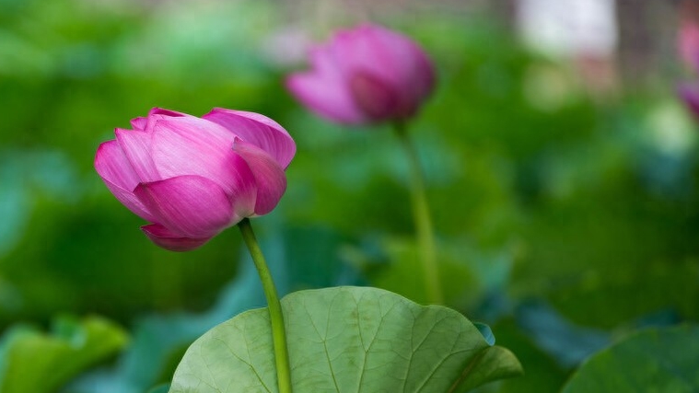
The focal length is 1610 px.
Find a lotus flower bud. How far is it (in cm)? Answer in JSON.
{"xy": [196, 171], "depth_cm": 105.8}
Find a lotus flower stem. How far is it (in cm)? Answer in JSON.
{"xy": [421, 218], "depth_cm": 143.0}
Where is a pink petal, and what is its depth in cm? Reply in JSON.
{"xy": [203, 157], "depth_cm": 105.4}
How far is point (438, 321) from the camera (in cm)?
105.4
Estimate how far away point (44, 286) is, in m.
2.010
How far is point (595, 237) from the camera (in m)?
1.862
